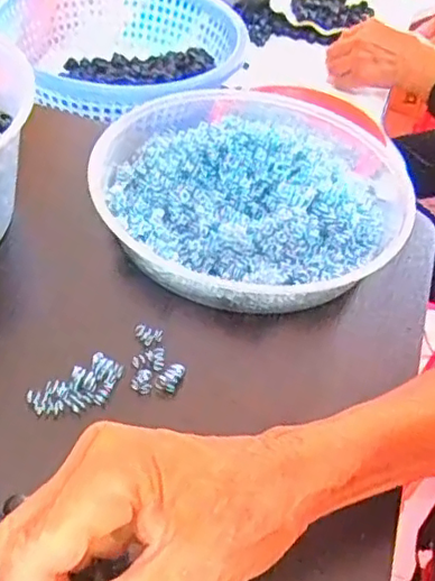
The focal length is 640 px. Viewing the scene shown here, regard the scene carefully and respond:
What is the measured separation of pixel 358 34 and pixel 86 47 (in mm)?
336

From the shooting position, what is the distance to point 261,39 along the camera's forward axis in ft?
3.01

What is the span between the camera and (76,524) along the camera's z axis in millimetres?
210

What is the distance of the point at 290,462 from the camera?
0.797ft

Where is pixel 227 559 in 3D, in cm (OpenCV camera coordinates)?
(0.3, 9.3, 22.1)

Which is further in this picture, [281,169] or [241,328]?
[281,169]

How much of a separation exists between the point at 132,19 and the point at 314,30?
0.27m

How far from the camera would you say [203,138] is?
19.60 inches

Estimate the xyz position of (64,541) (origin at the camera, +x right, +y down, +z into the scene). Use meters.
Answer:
(-0.050, 0.082, 0.208)

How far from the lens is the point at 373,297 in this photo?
0.44 meters

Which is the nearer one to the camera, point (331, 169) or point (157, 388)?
point (157, 388)

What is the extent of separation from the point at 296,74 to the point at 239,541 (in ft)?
2.66

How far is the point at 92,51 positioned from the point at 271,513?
0.73 meters

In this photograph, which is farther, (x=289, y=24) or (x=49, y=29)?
(x=289, y=24)

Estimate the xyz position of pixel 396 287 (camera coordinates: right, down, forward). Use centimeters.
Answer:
(12.5, -0.2, 45.2)

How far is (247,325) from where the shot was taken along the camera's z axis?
1.379 feet

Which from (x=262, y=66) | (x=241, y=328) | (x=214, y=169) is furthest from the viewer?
(x=262, y=66)

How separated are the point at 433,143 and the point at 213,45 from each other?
1.225 ft

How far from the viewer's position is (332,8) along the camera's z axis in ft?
3.17

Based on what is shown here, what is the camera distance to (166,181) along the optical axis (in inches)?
18.46

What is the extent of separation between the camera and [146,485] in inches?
8.58

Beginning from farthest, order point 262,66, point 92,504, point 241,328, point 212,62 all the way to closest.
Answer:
point 262,66, point 212,62, point 241,328, point 92,504

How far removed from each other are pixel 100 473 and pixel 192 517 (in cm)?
3.6
